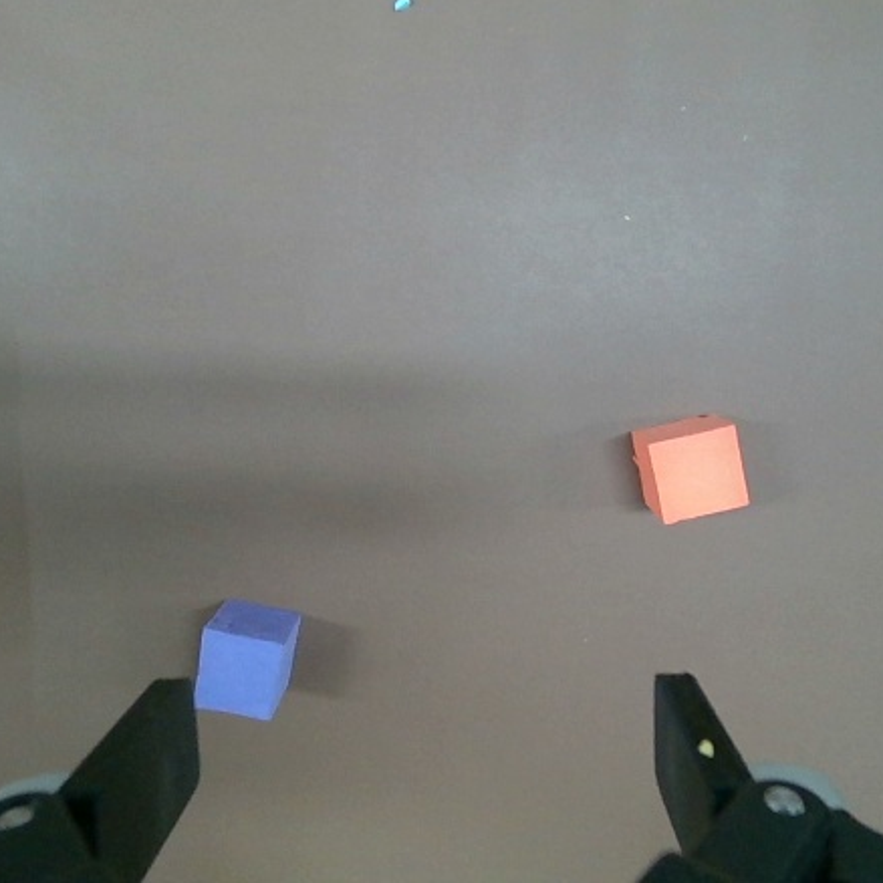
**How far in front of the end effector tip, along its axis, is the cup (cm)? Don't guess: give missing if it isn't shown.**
missing

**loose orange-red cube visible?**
yes

